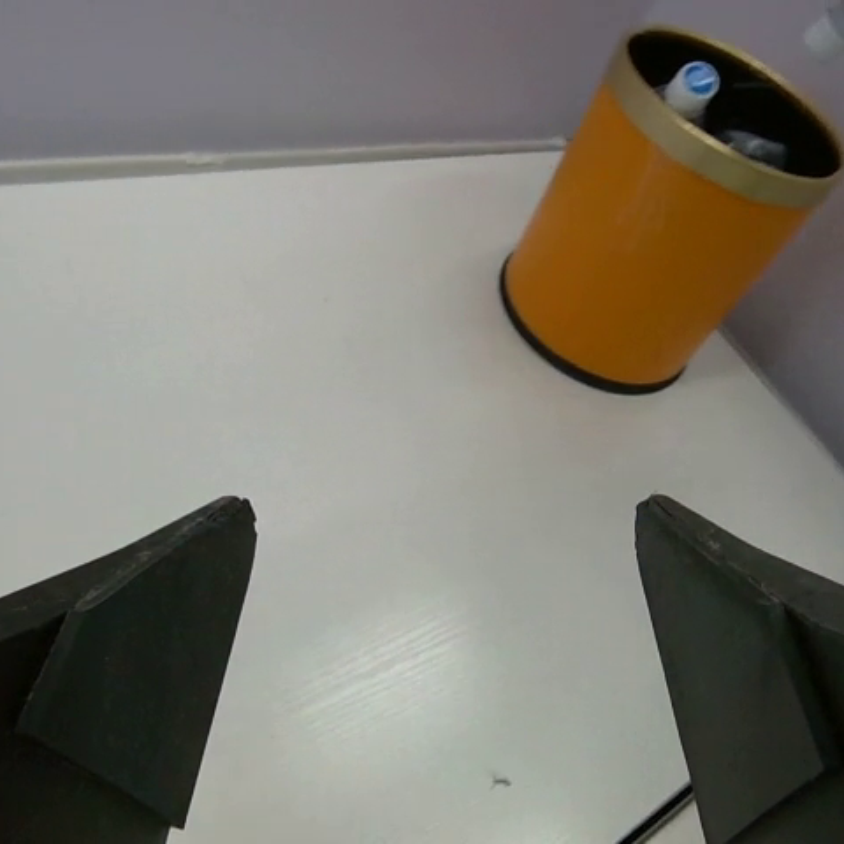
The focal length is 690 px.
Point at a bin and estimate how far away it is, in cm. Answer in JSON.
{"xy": [656, 224], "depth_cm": 56.4}
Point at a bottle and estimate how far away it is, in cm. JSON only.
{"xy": [691, 87], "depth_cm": 49.5}
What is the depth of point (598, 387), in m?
0.698
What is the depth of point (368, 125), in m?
0.806
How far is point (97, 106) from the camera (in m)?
0.631
